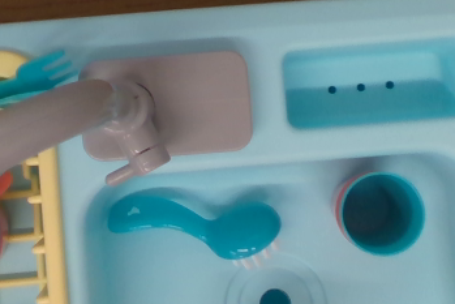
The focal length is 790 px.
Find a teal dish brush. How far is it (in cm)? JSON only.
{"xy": [240, 235], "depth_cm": 43.3}
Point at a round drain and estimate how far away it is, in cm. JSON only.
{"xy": [278, 294], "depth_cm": 46.1}
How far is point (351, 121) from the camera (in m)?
0.42
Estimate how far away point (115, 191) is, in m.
0.45
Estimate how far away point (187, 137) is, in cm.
39.0
